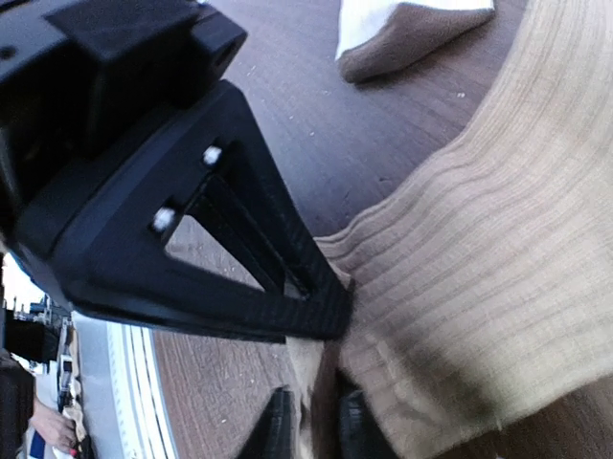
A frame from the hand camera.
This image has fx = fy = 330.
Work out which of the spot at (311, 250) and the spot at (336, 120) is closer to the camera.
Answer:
The spot at (311, 250).
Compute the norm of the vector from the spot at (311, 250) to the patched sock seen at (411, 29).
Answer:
0.088 metres.
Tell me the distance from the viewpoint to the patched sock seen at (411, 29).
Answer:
0.100 metres.
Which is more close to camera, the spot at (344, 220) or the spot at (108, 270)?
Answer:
The spot at (108, 270).
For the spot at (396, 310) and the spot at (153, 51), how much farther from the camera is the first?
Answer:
0.045 metres.
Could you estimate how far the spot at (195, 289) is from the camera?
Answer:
0.062 metres.
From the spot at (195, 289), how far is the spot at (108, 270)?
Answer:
0.019 metres.
